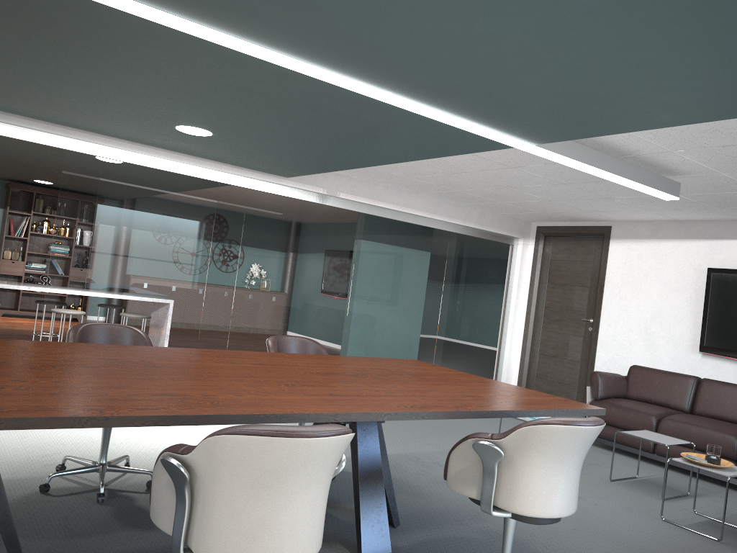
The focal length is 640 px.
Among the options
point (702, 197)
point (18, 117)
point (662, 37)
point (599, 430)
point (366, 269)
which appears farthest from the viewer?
point (366, 269)

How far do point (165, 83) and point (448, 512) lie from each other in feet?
8.78

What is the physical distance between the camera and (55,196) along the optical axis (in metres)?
9.75

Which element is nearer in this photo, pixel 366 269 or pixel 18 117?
pixel 18 117

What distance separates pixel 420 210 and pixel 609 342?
98.8 inches

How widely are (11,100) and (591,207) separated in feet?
16.6

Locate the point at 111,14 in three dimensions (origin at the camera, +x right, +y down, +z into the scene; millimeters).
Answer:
(-985, -1005, 2451)

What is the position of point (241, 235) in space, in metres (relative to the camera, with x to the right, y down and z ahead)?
(-1.16, -0.37, 5.81)

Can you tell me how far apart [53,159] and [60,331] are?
8.39 ft

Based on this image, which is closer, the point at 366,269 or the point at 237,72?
the point at 237,72

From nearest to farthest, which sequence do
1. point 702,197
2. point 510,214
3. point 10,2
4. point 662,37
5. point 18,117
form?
point 662,37 < point 10,2 < point 18,117 < point 702,197 < point 510,214

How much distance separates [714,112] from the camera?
8.79 feet

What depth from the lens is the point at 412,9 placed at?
207 centimetres

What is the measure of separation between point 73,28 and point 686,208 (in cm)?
515

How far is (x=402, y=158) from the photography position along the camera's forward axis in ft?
14.4

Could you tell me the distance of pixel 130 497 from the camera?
2.99 m

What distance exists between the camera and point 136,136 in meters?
4.84

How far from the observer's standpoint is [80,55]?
119 inches

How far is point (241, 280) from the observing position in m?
5.84

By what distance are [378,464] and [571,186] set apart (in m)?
3.52

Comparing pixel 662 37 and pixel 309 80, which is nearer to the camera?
pixel 662 37

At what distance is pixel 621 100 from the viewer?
2.68 meters

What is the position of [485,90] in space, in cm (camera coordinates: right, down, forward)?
(51, -81, 277)
